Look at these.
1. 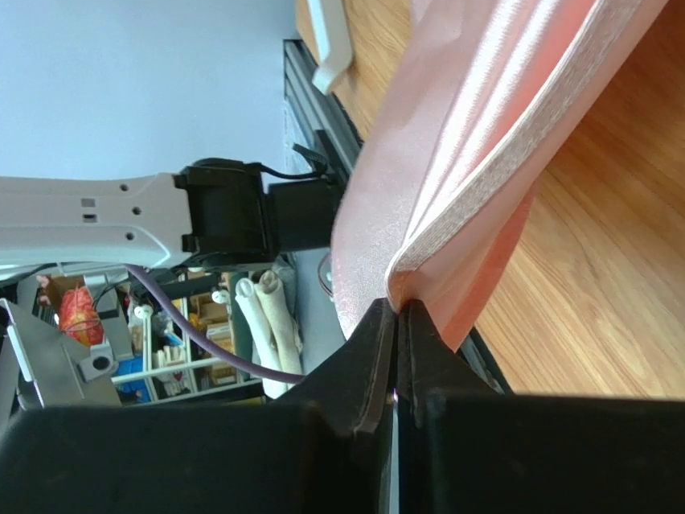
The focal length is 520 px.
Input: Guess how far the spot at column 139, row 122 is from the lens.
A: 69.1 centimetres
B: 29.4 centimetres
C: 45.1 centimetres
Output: A
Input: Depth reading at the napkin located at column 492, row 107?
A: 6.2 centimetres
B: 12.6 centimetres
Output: B
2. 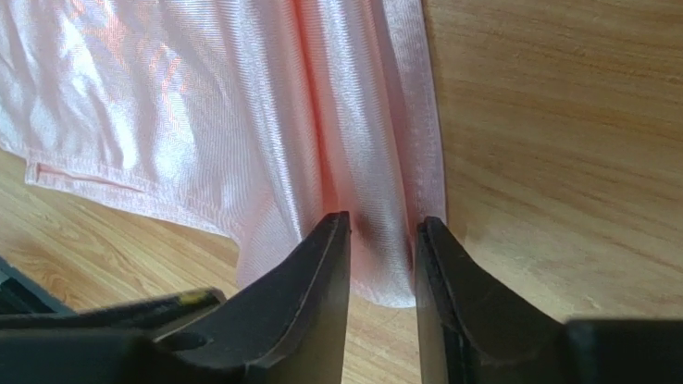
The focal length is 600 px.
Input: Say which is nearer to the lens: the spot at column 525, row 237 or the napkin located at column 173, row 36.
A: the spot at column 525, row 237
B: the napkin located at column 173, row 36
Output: A
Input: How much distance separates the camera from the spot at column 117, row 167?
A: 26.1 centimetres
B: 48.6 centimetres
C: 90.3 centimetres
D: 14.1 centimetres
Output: A
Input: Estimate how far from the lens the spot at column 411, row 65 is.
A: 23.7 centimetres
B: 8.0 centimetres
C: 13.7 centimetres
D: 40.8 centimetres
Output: C
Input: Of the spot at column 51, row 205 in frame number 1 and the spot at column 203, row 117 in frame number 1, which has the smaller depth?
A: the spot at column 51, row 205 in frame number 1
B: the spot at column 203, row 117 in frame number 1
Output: A
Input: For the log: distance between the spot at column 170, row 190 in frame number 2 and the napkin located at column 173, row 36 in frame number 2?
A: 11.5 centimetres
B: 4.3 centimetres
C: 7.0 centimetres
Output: C
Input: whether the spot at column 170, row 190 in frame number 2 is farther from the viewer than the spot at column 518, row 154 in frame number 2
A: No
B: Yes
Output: B
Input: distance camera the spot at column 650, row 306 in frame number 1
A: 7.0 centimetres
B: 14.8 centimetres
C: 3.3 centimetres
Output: B
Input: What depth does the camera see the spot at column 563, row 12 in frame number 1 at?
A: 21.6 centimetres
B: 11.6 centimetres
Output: B
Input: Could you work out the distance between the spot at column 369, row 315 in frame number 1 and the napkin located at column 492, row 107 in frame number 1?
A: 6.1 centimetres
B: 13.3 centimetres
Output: A
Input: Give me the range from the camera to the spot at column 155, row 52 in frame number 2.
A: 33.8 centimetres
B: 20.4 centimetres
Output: B
